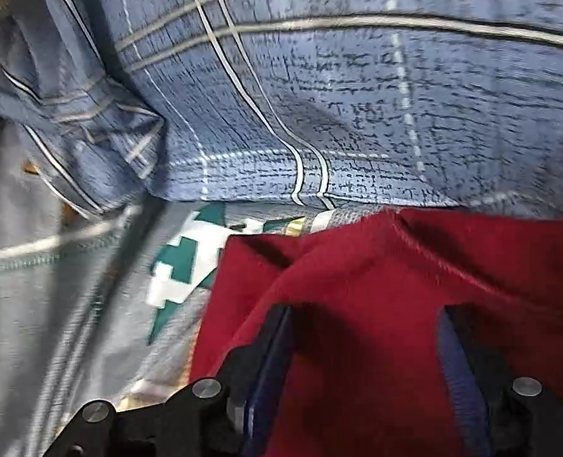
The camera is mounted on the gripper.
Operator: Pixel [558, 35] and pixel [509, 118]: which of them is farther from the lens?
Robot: pixel [509, 118]
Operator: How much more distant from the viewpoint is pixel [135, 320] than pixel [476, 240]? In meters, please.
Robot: 0.074
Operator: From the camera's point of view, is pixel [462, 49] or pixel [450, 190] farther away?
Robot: pixel [450, 190]
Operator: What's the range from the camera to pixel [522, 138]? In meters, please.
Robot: 0.102
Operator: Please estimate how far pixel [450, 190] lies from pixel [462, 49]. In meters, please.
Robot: 0.058
